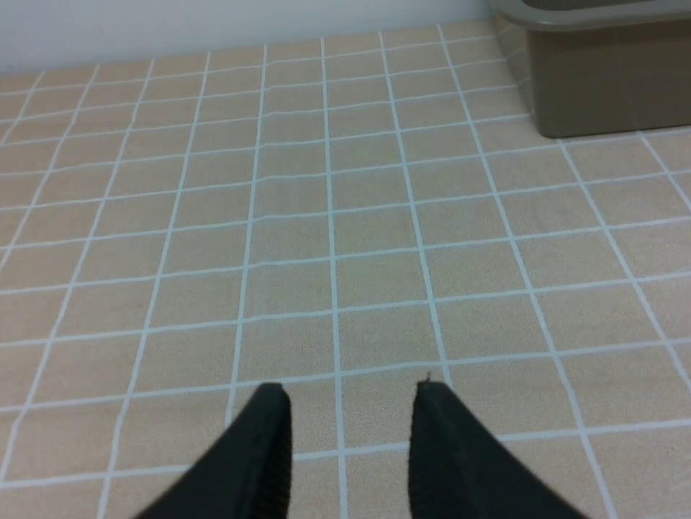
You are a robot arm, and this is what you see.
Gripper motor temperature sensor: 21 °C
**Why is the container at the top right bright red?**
It isn't bright red; it's a dull brownish-grey.

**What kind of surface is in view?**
It's a tan tiled surface with a grid of pale grout lines.

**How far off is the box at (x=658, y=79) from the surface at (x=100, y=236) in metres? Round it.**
approximately 0.33 m

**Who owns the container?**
I can't tell from the photo who owns it.

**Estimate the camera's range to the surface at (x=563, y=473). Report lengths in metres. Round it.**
approximately 0.24 m

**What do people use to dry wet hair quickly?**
A hair dryer

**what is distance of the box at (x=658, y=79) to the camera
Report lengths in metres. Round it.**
approximately 0.37 m

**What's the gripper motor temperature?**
21 °C

